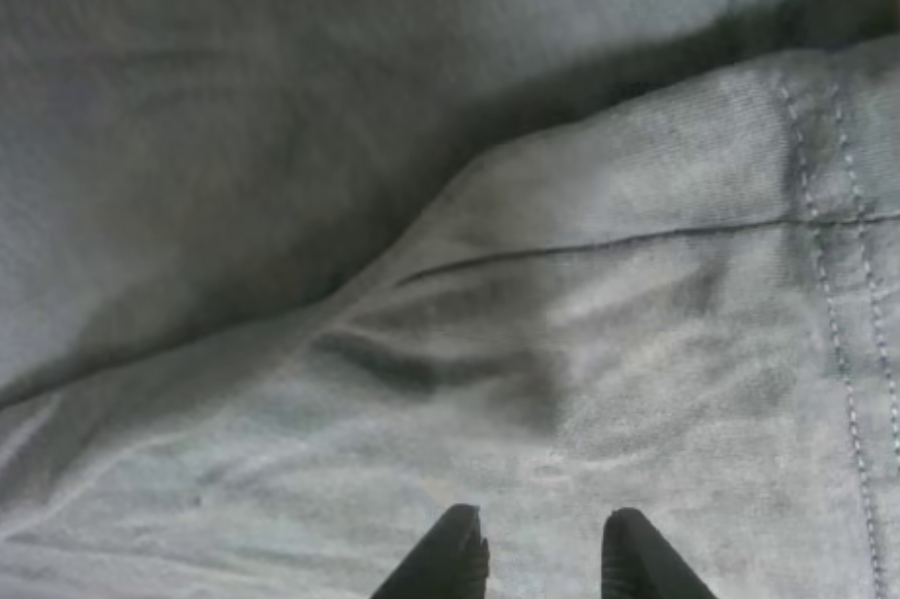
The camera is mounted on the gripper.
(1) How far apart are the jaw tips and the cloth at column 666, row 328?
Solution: About 3.9 centimeters
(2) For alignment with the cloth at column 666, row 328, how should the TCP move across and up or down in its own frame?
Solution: Right 2.1 centimeters and up 2.4 centimeters
